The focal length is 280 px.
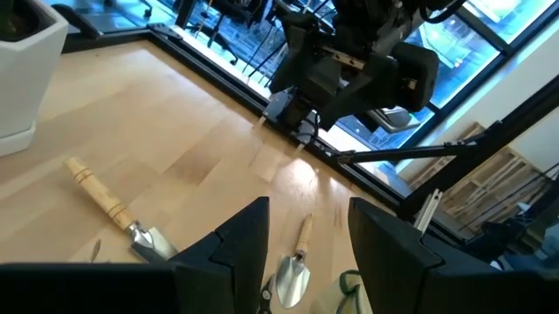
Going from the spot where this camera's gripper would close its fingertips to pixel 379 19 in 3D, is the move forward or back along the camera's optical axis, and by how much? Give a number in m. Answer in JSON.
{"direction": "forward", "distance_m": 0.159}

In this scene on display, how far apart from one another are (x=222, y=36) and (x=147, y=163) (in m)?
2.872

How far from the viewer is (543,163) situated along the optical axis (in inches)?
119.27

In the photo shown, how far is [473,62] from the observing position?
9.794 ft

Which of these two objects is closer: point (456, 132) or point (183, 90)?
point (183, 90)

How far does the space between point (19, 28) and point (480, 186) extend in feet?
13.303

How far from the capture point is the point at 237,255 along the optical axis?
0.061 metres

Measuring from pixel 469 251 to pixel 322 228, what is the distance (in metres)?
0.508

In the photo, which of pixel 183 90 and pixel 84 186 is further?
pixel 183 90

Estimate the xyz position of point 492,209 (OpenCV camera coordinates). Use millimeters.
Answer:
(2530, 603, 3369)

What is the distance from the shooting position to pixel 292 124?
2.132 ft

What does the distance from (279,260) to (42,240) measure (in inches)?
10.15

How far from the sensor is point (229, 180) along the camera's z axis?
444 millimetres

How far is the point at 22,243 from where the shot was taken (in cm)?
23.8

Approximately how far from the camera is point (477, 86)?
3030mm

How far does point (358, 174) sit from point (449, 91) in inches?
122.22

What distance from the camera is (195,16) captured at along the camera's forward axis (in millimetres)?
2386

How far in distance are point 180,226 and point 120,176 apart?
0.309ft

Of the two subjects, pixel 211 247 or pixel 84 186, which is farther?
pixel 84 186

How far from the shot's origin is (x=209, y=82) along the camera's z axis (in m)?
0.637

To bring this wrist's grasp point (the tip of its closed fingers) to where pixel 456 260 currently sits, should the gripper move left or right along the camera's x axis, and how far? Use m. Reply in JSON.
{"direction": "right", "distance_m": 0.028}

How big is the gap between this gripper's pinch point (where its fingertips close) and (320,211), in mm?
426

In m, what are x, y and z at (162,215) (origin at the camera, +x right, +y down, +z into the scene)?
(-0.141, 0.066, 0.333)

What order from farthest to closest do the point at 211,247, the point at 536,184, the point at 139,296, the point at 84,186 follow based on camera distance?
the point at 536,184, the point at 84,186, the point at 211,247, the point at 139,296

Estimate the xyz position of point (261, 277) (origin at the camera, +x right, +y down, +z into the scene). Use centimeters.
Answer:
(-0.7, 3.8, 9.1)

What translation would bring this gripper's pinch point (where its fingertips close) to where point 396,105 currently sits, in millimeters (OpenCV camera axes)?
(103, -73, 171)

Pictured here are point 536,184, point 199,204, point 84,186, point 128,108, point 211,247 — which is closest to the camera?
point 211,247
